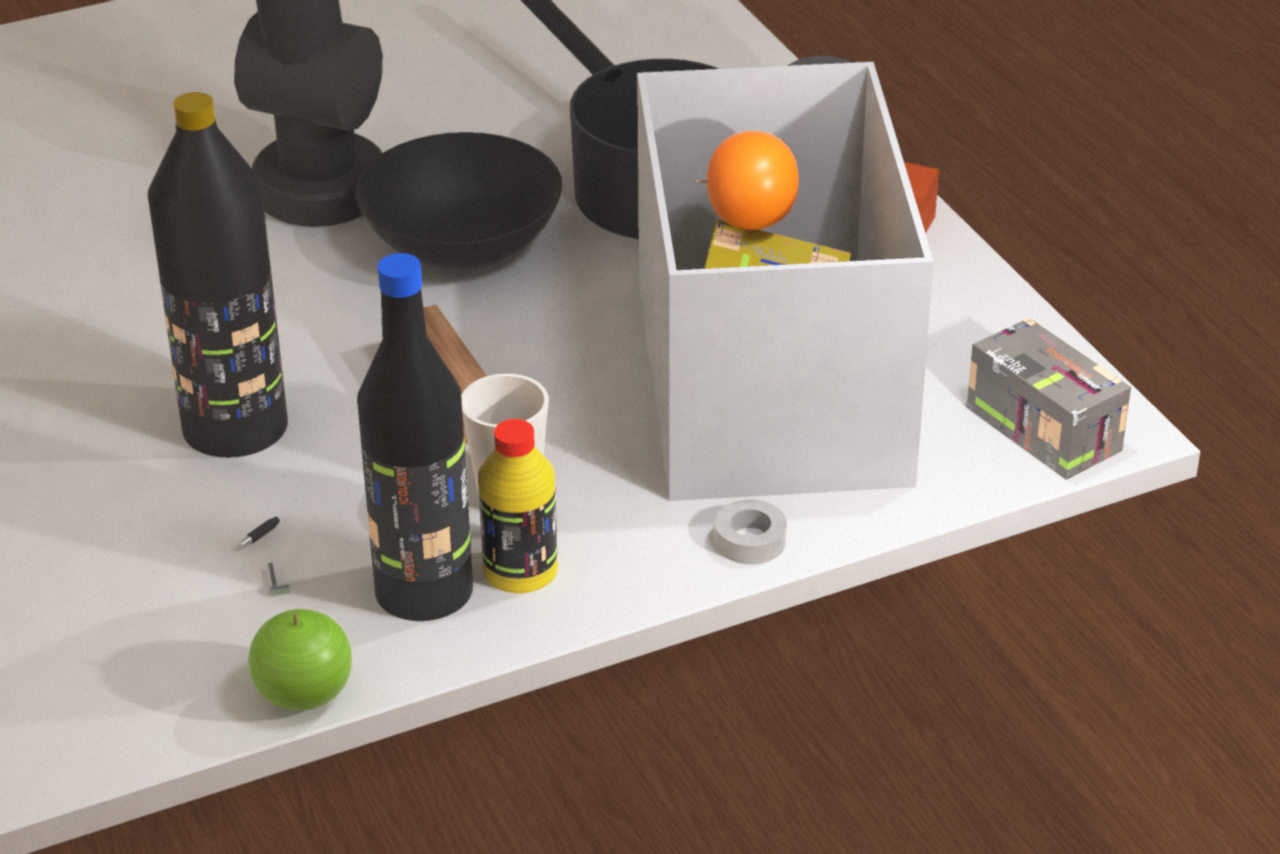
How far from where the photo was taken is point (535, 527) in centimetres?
195.5

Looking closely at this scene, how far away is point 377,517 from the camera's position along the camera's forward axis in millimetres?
1918

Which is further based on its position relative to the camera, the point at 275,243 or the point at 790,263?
the point at 275,243

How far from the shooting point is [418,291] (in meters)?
1.818

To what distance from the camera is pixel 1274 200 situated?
3722mm

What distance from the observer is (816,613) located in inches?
119.38

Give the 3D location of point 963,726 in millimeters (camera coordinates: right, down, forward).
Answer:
(360, 333, 2883)

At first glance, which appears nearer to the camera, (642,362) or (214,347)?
(214,347)

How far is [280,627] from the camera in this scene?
6.107 feet

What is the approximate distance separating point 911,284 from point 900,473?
0.185m

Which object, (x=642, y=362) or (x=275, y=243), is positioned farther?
(x=275, y=243)

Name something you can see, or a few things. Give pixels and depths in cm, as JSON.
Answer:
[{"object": "bottle", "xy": [517, 511], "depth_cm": 194.0}]

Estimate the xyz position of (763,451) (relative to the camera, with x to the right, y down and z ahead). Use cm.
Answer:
(9.8, 1.9, 205.4)

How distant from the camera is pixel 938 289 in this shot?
2.308 meters

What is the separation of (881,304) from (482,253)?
1.462 ft

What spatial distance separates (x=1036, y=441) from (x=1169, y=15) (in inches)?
87.16

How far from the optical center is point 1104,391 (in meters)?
2.077

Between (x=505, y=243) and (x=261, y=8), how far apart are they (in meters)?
0.300
